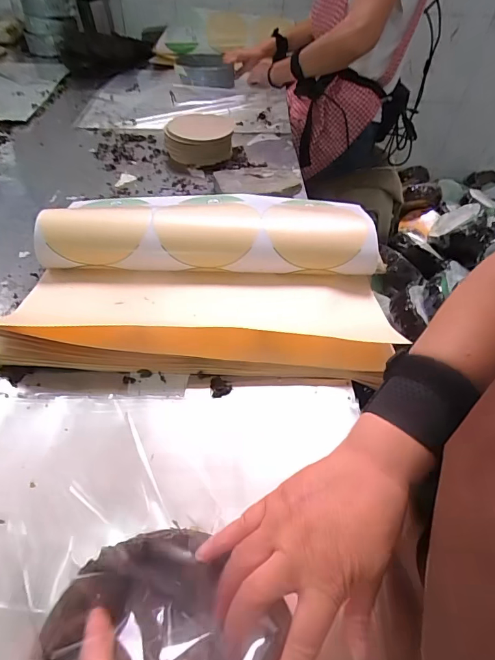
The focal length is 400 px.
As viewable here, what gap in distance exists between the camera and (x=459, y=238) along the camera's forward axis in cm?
117.6

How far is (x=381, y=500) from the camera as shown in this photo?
261mm

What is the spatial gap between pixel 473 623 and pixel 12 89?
1468 mm

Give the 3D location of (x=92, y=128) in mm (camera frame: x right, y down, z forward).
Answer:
(-391, -509, 1013)

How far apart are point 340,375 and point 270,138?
75.3cm

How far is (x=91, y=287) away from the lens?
57.0 centimetres

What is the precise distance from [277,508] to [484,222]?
1.186 meters

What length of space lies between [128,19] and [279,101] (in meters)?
1.141

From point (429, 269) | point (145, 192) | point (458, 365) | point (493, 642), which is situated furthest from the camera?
point (429, 269)

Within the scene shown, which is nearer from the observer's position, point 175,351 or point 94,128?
point 175,351

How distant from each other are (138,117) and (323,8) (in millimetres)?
509

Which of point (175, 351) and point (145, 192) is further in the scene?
point (145, 192)

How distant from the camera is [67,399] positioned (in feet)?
1.469

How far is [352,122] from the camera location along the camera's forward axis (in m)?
1.032

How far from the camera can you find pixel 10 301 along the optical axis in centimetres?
57.8

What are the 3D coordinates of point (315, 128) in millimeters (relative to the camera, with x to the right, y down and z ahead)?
(177, -527, 1049)

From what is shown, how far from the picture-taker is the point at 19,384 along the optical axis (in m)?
0.469

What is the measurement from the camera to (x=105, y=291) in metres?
0.568

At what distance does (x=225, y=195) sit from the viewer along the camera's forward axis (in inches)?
26.92

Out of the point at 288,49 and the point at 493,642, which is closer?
the point at 493,642

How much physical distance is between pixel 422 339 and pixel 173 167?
2.433 feet

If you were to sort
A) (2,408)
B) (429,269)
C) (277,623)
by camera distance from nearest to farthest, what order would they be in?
(277,623) → (2,408) → (429,269)

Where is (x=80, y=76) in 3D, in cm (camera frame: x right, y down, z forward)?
(-52.9, -80.1, 126.9)
